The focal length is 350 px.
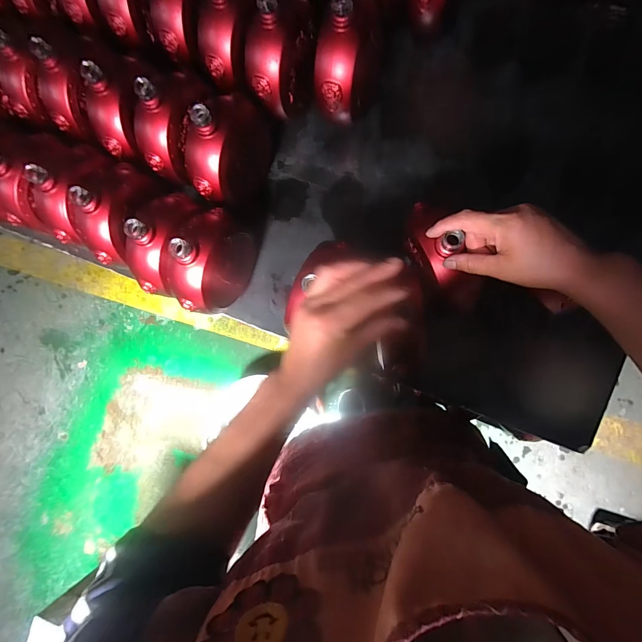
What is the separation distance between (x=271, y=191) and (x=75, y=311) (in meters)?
1.37

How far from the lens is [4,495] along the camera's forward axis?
1502mm

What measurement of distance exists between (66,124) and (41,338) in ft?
4.47

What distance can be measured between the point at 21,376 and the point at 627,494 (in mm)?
2367

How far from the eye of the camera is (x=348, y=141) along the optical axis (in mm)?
546

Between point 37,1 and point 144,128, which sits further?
point 37,1

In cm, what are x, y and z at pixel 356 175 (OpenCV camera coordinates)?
(5.5, -22.4, 53.9)

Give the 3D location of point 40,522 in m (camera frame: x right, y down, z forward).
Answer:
(-1.187, 0.853, 1.483)

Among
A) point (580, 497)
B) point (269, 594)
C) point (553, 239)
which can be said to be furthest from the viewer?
point (580, 497)

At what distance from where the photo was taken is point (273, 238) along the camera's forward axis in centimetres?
56.0

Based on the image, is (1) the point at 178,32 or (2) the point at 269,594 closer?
(2) the point at 269,594

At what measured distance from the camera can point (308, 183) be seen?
21.71 inches

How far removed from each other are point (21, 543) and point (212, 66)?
2.00 metres

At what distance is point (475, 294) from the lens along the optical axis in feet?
1.39

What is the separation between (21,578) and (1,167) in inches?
75.08

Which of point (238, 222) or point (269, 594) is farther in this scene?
point (238, 222)

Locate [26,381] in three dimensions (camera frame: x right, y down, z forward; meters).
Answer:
(-1.267, 0.260, 1.520)

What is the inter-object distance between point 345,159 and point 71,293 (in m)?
1.50

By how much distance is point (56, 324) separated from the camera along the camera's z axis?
5.005ft

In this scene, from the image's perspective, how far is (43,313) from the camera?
1529 mm

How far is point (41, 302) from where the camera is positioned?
5.037ft

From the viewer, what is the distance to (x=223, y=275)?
1.536 feet

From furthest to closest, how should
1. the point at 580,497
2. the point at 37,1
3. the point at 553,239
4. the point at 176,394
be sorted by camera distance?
1. the point at 176,394
2. the point at 580,497
3. the point at 37,1
4. the point at 553,239
